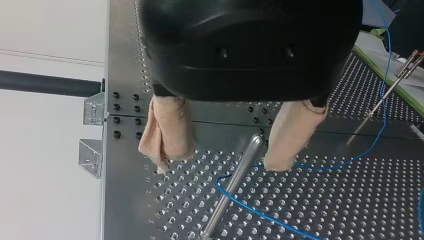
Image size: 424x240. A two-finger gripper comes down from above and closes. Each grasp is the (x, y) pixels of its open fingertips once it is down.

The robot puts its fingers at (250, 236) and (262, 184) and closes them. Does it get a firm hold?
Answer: No

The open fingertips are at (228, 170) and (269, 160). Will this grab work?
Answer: Yes

